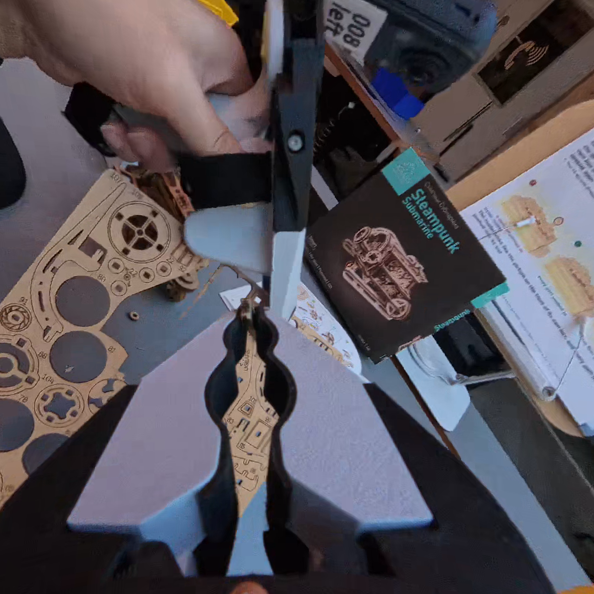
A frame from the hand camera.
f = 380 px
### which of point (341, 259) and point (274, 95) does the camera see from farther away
Point (341, 259).

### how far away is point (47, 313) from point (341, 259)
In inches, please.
14.9 inches.

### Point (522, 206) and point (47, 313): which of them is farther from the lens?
Point (522, 206).

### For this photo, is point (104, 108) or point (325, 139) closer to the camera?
Point (104, 108).

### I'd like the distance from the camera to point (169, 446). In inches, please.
2.9 inches.

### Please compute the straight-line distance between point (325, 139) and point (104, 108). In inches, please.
73.6 inches.

